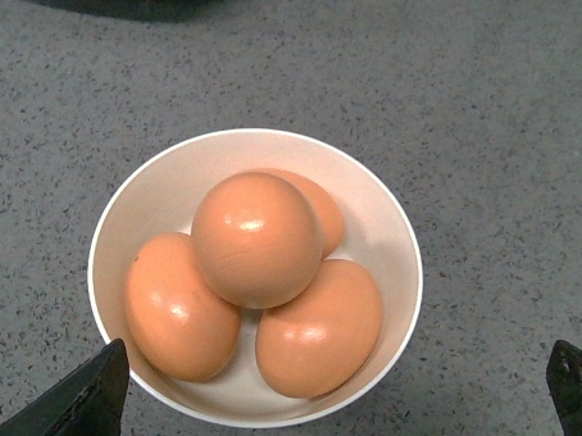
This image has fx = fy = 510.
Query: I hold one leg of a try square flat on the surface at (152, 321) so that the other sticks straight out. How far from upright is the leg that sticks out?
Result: ~27 degrees
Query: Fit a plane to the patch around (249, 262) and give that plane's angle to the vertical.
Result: ~39 degrees
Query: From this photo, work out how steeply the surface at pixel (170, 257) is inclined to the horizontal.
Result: ~16 degrees
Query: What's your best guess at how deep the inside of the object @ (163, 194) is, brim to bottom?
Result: ~37 mm
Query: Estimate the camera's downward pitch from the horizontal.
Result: ~56 degrees
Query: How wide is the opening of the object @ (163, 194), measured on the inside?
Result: ~114 mm
